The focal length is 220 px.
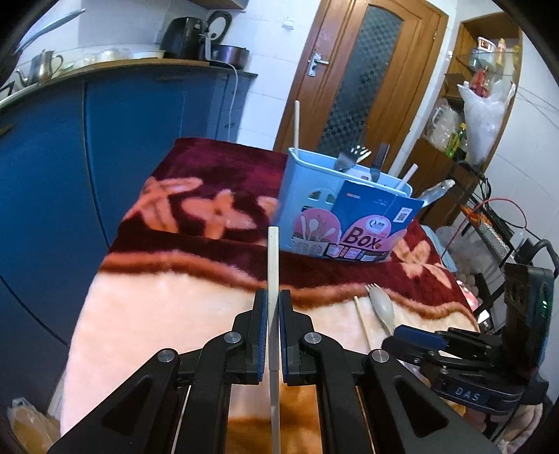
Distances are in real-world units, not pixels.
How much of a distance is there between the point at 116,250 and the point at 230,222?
15.2cm

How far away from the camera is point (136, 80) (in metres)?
0.398

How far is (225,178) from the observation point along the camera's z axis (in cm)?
34.4

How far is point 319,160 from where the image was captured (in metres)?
0.254

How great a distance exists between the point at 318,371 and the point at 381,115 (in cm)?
158.5

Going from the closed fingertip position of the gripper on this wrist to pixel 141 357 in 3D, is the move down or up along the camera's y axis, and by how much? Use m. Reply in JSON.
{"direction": "down", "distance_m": 0.060}

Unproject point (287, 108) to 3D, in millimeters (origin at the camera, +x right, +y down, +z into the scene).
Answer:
(88, -889, 1280)

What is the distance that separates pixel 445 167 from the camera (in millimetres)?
763

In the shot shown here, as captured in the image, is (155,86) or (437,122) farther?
(437,122)

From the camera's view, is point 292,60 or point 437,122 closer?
point 437,122

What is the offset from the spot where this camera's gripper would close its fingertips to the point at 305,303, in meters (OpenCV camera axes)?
(0.031, 0.030, 0.079)

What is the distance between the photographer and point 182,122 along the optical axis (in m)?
0.758

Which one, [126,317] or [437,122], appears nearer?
[126,317]

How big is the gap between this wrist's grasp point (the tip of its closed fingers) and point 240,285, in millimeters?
84

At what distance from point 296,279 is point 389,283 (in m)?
0.140

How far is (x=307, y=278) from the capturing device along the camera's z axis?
236 millimetres

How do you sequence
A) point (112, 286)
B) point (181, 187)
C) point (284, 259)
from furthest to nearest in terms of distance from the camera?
point (181, 187) > point (284, 259) > point (112, 286)

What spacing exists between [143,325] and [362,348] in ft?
0.680

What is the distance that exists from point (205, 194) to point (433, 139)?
4.371 feet

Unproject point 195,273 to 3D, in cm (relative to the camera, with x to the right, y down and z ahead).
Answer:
(-7.9, 3.4, 20.2)

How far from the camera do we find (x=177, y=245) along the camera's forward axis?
22.0 cm

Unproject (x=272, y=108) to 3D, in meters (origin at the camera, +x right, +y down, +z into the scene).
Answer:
(-0.015, -0.925, 1.324)

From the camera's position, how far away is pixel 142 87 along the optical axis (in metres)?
0.438

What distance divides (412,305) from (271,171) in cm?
33.9

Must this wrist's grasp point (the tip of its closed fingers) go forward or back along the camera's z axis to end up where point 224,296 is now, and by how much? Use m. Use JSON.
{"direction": "forward", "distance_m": 0.062}

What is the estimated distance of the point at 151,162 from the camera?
682 mm

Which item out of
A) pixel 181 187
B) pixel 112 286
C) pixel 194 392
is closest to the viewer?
pixel 194 392
